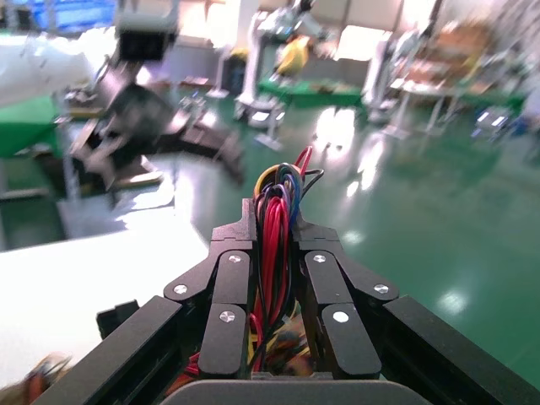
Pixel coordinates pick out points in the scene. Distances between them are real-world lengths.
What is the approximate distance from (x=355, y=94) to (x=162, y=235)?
2.79 metres

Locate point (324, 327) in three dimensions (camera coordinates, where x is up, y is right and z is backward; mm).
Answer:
(-29, 13, -87)

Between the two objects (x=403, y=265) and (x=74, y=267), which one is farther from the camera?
(x=403, y=265)

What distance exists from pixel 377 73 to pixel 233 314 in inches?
190.32

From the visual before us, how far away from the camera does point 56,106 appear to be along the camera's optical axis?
1135 millimetres

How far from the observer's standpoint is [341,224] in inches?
101.82

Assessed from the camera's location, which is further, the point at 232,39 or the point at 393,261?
the point at 232,39

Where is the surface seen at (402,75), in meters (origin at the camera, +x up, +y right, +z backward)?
(1.546, 1.600, -4.593)

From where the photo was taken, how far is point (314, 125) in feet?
14.34

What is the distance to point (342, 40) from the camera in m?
4.92

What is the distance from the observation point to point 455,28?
16.731ft

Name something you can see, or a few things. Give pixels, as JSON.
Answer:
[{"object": "wires", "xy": [274, 245]}]

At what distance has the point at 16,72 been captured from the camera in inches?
17.17

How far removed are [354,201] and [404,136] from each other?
6.403 ft

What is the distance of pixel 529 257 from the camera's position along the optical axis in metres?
2.46

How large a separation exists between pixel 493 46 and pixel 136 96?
6014 millimetres

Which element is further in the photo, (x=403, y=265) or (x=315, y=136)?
(x=315, y=136)

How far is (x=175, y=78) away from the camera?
13.784ft
